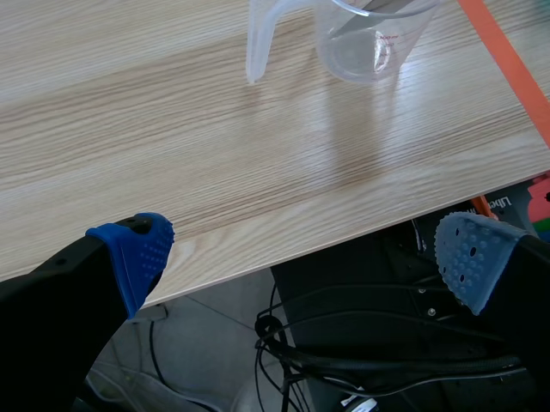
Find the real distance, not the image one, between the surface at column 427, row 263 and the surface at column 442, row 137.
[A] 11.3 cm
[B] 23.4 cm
[B]
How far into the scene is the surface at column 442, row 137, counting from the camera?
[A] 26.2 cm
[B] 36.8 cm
[A]
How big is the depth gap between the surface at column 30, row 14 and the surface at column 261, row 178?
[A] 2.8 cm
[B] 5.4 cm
[B]
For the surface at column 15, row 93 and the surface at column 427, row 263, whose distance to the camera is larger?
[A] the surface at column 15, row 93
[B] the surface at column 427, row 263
[B]
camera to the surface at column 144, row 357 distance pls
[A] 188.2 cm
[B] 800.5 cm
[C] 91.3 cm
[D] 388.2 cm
[C]
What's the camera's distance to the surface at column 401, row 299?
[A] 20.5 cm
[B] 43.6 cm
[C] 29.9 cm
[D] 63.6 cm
[B]
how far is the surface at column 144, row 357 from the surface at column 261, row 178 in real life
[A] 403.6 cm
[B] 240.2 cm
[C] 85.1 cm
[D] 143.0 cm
[C]
